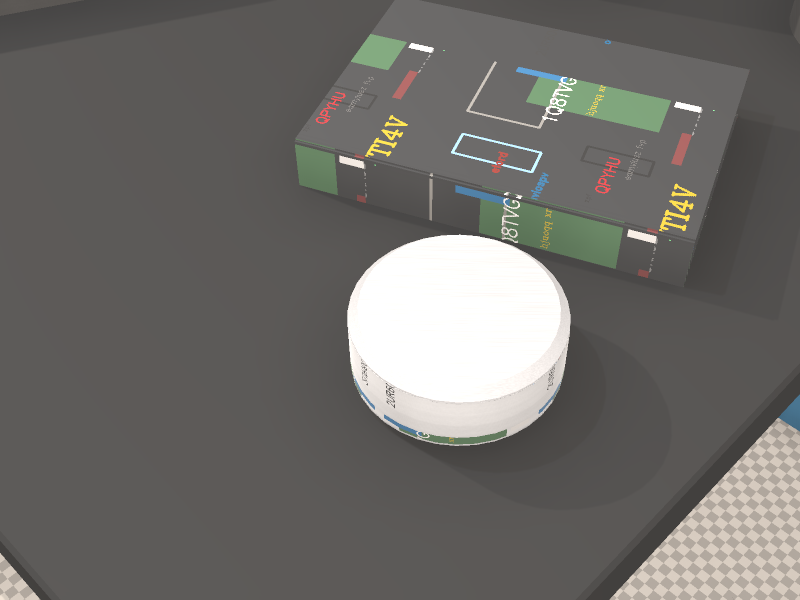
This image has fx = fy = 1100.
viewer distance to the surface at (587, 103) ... 51 centimeters
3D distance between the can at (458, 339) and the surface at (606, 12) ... 28 centimeters
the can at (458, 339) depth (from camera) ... 41 centimeters
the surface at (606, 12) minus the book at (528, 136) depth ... 11 centimeters
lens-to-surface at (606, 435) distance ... 42 centimeters
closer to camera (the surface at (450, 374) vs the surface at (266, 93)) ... the surface at (450, 374)
